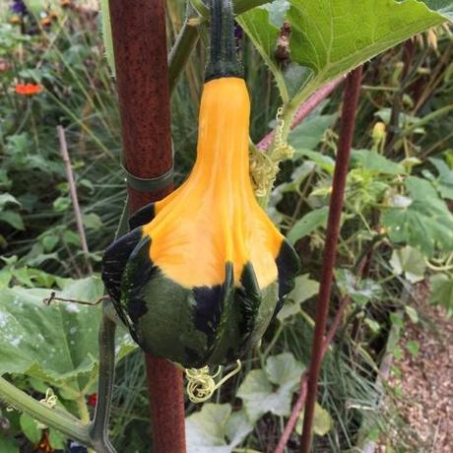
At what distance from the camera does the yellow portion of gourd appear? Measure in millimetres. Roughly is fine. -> 459
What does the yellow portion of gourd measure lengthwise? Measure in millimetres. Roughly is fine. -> 100
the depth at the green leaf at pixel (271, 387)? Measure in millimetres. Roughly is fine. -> 897
